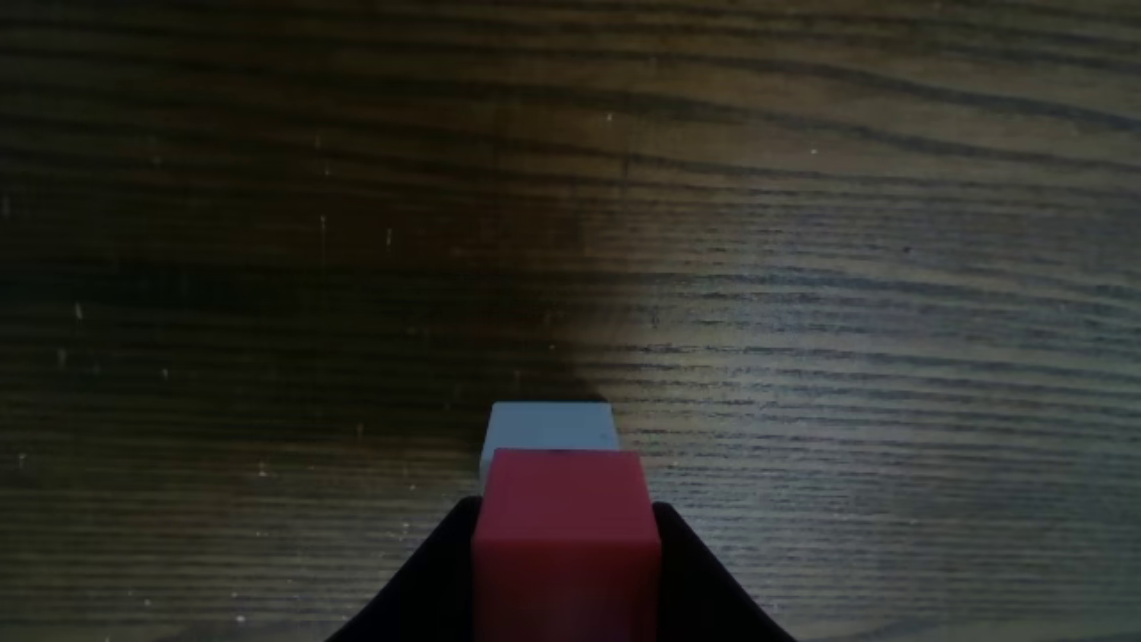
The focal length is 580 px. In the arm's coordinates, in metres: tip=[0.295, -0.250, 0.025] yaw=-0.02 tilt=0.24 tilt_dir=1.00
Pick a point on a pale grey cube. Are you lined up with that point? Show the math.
Pale grey cube: pixel (551, 428)
Where the gripper would land: (559, 536)
Gap right in the picture ≈ 0.000 m
Gap up in the picture ≈ 0.009 m
Picture right, in the arm's axes = (cos(yaw), sin(yaw)) = (cos(-0.02), sin(-0.02)) = (1.000, -0.020)
Picture up, in the arm's axes = (-sin(yaw), cos(yaw)) = (0.020, 1.000)
Move = gap right * picture right + gap up * picture up = 0.000 * (1.000, -0.020) + 0.009 * (0.020, 1.000) = (0.000, 0.009) m
New position = tip + move = (0.295, -0.250) + (0.000, 0.009) = (0.295, -0.241) m
Distance to move = sqrt(0.000^2 + 0.009^2) = 0.009 m
Lined up (within 0.02 m)? 0.009 < 0.02, so yes
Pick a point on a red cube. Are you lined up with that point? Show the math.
Red cube: pixel (562, 553)
Where the gripper would land: (559, 536)
Gap right in the picture ≈ 0.000 m
Gap up in the picture ≈ 0.011 m, after correcting for the viewing angle (in raw pixels, the point is below the landing spot)
Picture right, in the arm's axes = (cos(yaw), sin(yaw)) = (cos(-0.02), sin(-0.02)) = (1.000, -0.020)
Picture up, in the arm's axes = (-sin(yaw), cos(yaw)) = (0.020, 1.000)
Move = gap right * picture right + gap up * picture up = 0.000 * (1.000, -0.020) + 0.011 * (0.020, 1.000) = (0.000, 0.011) m
New position = tip + move = (0.295, -0.250) + (0.000, 0.011) = (0.295, -0.239) m
Distance to move = sqrt(0.000^2 + 0.011^2) = 0.011 m
Lined up (within 0.02 m)? 0.011 < 0.02, so yes
